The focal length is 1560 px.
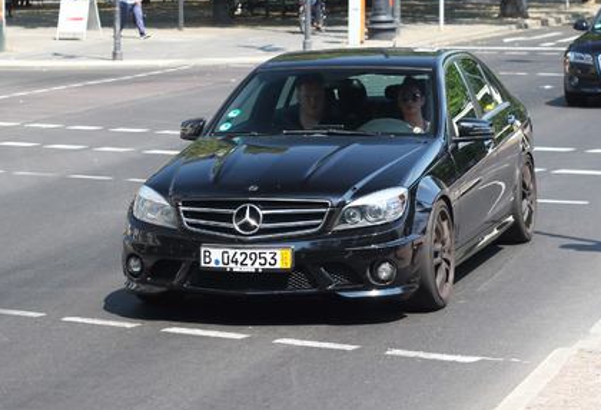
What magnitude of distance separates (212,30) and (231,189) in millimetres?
32697

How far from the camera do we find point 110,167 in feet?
51.5

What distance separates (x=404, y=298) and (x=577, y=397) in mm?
1978

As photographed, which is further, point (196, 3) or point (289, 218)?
point (196, 3)

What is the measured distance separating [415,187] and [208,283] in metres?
1.26

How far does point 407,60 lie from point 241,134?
118cm

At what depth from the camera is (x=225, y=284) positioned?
27.6 ft

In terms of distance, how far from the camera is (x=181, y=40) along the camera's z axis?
121ft

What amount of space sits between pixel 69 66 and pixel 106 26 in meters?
13.8

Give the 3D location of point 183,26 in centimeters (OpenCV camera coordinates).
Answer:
(-320, -489, 4258)

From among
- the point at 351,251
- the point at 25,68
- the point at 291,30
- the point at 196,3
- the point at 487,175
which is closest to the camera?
the point at 351,251

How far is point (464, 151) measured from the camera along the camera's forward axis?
31.5 feet

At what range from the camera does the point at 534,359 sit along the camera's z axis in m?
7.79

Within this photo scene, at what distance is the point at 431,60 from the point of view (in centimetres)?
986

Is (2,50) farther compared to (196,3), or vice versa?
(196,3)

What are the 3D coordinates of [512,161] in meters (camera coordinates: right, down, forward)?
(1.46, -0.30, 10.71)

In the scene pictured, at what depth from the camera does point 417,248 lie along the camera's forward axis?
27.8 ft

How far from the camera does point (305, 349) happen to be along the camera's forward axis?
8048mm

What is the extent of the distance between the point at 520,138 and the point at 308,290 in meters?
3.18

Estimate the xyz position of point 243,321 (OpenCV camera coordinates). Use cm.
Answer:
(-32, 65, 872)

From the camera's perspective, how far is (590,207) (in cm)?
1281

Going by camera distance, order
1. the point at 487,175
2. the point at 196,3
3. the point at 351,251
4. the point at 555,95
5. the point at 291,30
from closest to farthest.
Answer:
1. the point at 351,251
2. the point at 487,175
3. the point at 555,95
4. the point at 291,30
5. the point at 196,3
